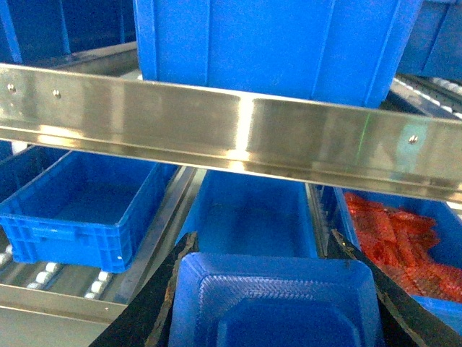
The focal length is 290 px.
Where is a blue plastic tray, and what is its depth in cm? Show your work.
Position in the image: (236, 300)
Opposite edges: (175, 300), (376, 300)
Size in pixels = 376 - 175 = 201 px
True size: about 4.2 cm
Distance = focal length * true size / size in pixels = 290 * 4.2 / 201 = 6.1 cm
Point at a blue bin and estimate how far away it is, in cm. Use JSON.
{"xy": [446, 252], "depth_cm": 85.1}
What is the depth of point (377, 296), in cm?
6.2
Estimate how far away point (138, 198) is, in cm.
80.6
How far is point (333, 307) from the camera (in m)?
0.066
